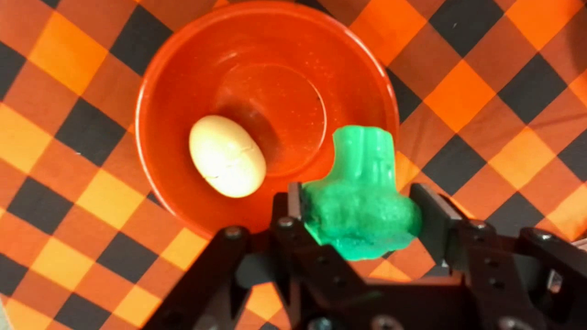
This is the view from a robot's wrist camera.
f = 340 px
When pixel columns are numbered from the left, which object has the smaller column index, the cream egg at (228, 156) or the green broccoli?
the cream egg
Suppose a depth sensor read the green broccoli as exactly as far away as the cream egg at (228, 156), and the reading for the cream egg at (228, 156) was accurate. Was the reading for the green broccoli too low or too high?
too high
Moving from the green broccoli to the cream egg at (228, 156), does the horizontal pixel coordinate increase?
no
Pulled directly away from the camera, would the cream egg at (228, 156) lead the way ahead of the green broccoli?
yes
